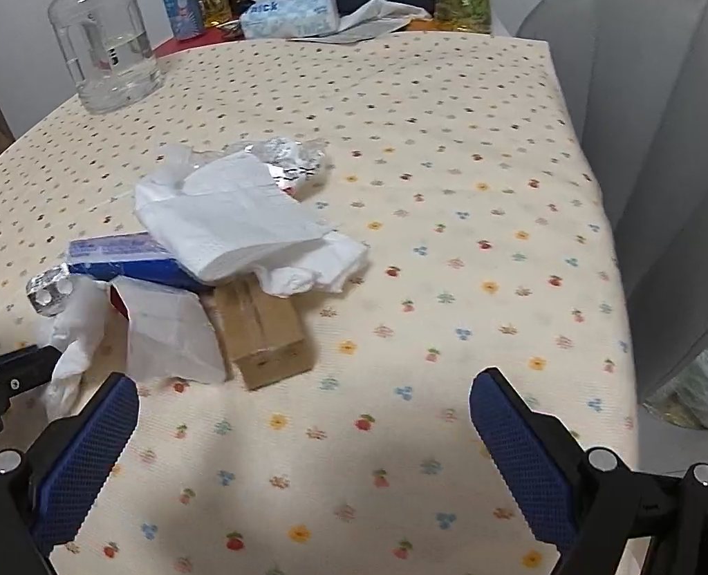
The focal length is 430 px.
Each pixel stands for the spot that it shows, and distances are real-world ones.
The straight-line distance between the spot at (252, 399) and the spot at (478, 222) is 163 mm.
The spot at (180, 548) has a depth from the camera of 136 mm.
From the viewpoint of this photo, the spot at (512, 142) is 307 mm away.
